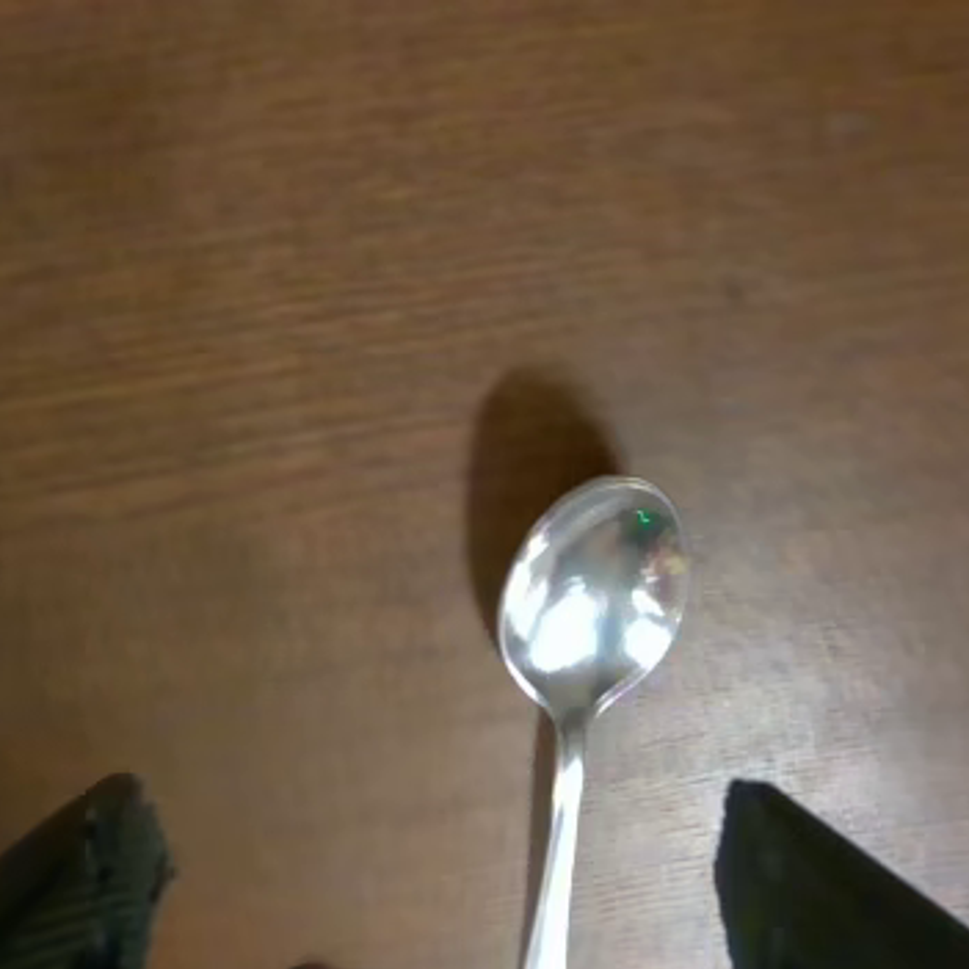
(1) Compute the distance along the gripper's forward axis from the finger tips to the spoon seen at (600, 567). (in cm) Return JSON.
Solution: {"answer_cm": 9.7}
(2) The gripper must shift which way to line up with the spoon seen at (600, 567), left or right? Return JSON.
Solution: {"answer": "right"}
